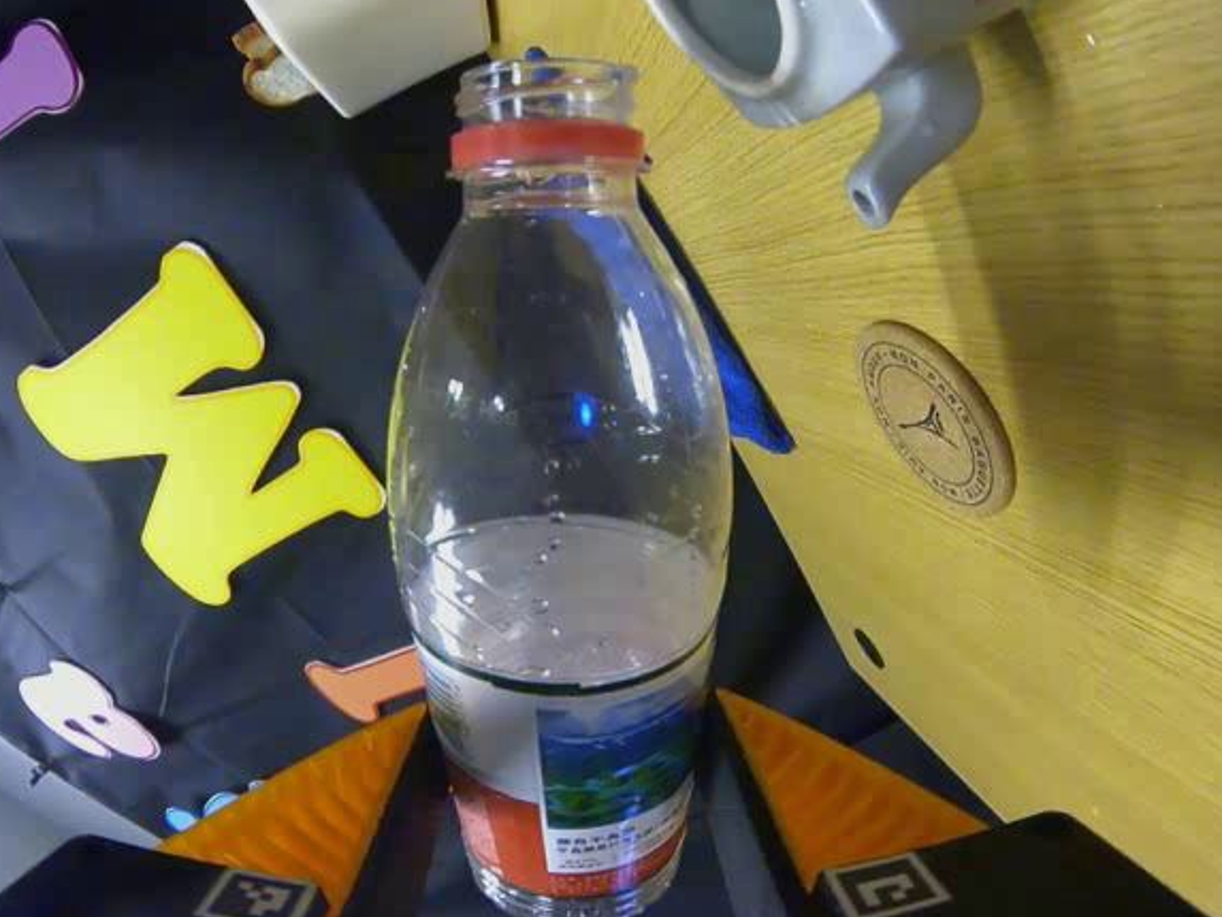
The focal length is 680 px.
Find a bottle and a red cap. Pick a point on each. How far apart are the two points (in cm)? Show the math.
Bottle: at (557, 487), depth ≈ 9.3 cm
Red cap: at (549, 139), depth ≈ 9.0 cm
Offset across the image ≈ 5.6 cm
Depth offset = 9.3 − 9.0 = 0.3 cm
Total distance = √(offset across the image² + depth offset²) = √(5.6² + 0.3²) = 5.6 cm
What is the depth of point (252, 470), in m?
0.615
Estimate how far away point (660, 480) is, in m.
0.096
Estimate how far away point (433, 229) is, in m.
0.570
